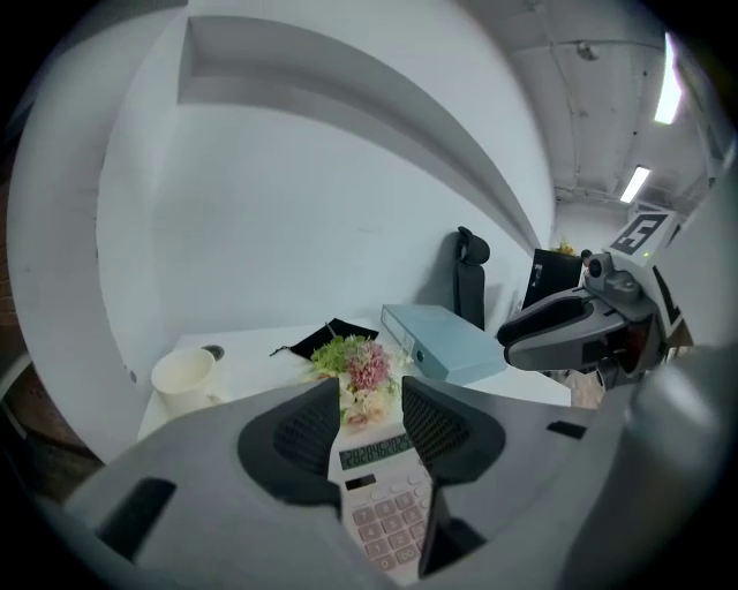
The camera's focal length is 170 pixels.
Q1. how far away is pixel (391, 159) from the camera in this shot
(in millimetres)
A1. Close to 519 mm.

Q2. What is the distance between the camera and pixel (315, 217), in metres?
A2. It's 0.454 m away.

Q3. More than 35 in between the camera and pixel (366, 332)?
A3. nope

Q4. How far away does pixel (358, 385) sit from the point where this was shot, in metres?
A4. It's about 0.219 m away.

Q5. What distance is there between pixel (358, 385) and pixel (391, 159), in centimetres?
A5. Roughly 66.6 cm in a straight line.

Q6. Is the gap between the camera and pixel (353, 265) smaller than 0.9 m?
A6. yep

